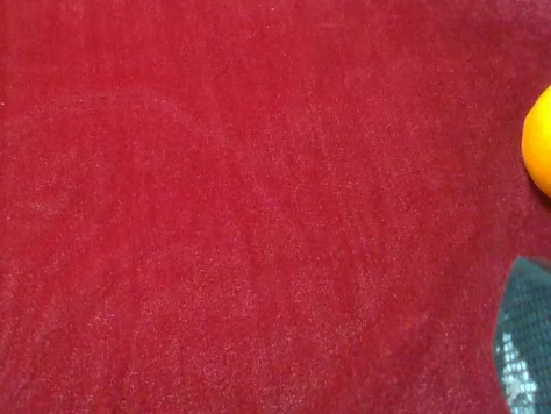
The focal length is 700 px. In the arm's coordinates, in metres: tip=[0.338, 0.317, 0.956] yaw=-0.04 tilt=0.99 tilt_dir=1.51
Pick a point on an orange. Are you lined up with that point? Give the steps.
Orange: pixel (534, 141)
Where the gripper would land if lowered straight down: below the picture
Offset right in the picture: about 0.194 m
Offset up in the picture: about 0.168 m
Picture right, in the arm's axes = (cos(yaw), sin(yaw)) = (cos(-0.04), sin(-0.04)) = (0.999, -0.040)
Picture up, in the arm's axes = (-sin(yaw), cos(yaw)) = (0.040, 0.999)
Move = offset right * picture right + offset up * picture up = 0.194 * (0.999, -0.040) + 0.168 * (0.040, 0.999) = (0.201, 0.160) m
Goal = tip + move = (0.338, 0.317) + (0.201, 0.160) = (0.539, 0.477) m
Distance to move = sqrt(0.201^2 + 0.160^2) = 0.257 m
Lined up (within 0.02 m)? 0.257 >= 0.02, so no
